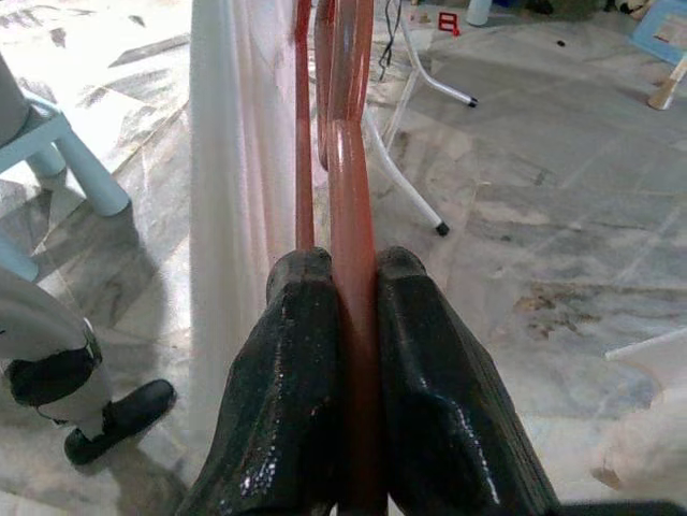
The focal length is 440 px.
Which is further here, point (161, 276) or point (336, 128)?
point (161, 276)

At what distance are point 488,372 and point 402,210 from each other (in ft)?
3.389

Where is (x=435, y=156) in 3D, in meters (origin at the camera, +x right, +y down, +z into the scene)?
(0.251, -0.271, 1.187)

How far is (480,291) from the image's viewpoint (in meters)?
0.947

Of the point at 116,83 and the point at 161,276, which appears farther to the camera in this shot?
the point at 116,83

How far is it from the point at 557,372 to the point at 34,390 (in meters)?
0.850

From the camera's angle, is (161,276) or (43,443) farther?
(161,276)

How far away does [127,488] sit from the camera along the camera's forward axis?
0.734 metres

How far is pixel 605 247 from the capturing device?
1.012 metres

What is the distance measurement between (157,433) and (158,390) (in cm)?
7.5

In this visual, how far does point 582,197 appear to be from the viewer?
1.101 m

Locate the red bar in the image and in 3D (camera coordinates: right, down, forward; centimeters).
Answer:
(351,161), at (0.2, -2.1, 9.8)

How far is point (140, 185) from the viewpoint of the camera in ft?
3.727

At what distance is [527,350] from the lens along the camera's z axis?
2.865 ft

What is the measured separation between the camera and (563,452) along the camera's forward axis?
0.768 m

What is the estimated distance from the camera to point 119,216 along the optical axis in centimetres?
108.1

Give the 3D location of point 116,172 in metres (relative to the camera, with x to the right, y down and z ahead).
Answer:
(-0.610, -0.224, 1.164)

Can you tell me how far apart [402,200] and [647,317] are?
0.592m
